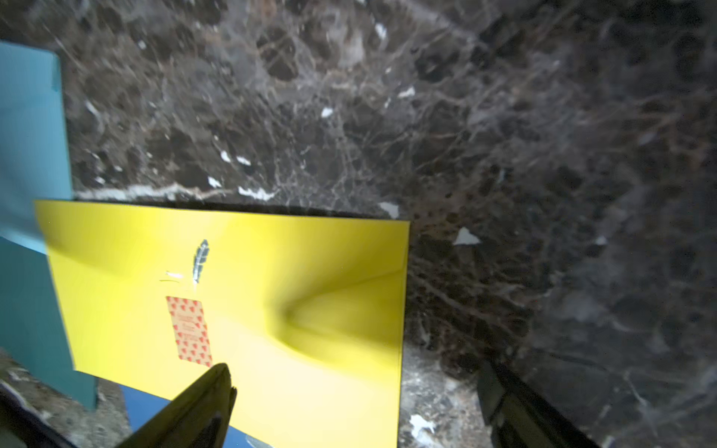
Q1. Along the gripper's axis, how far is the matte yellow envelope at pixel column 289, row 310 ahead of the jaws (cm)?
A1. 2.5

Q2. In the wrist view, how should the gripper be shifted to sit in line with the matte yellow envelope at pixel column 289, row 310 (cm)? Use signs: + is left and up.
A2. (3.0, 0.6)

